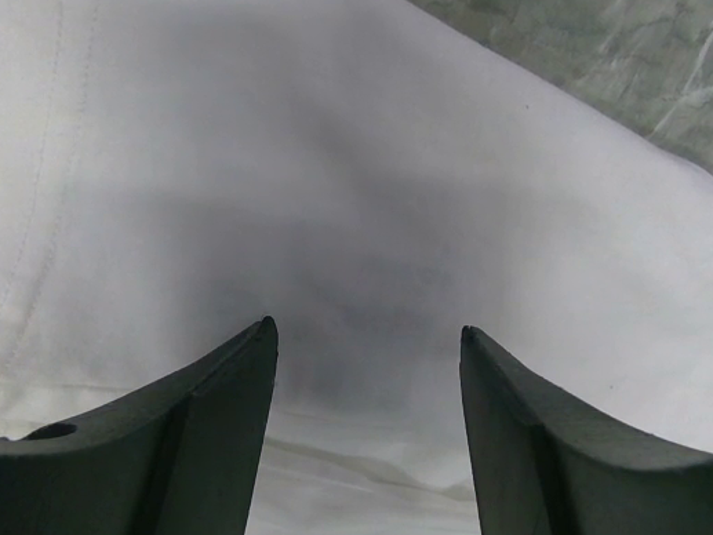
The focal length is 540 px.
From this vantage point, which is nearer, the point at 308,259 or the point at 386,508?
the point at 308,259

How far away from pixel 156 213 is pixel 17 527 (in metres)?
0.099

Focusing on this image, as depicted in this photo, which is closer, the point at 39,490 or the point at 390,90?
the point at 39,490

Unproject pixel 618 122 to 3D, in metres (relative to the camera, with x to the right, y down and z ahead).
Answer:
(0.081, -0.045, 0.161)

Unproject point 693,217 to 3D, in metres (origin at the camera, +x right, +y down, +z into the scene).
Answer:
(0.115, -0.017, 0.177)

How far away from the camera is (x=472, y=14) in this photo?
139 millimetres

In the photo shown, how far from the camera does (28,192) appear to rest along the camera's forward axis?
134 mm

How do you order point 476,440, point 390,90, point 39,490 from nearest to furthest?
point 39,490, point 476,440, point 390,90

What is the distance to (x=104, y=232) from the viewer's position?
0.466 feet

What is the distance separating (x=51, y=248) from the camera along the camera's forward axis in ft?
0.462

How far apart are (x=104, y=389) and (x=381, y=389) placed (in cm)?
8.4

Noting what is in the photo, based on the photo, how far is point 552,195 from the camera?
0.165 metres

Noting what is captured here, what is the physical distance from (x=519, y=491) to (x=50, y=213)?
0.410 ft

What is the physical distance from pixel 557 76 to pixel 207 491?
0.138 metres

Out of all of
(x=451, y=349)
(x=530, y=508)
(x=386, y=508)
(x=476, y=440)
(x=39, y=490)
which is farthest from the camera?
(x=386, y=508)

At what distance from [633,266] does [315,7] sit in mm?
135

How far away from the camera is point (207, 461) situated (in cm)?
9.7

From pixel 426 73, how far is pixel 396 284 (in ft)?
0.203

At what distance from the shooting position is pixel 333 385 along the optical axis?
0.579ft

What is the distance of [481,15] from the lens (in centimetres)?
14.0

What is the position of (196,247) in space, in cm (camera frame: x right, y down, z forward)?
(-4.3, -0.5, 14.9)

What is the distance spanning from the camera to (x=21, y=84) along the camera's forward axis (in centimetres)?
12.5

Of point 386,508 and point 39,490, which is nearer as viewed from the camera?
point 39,490
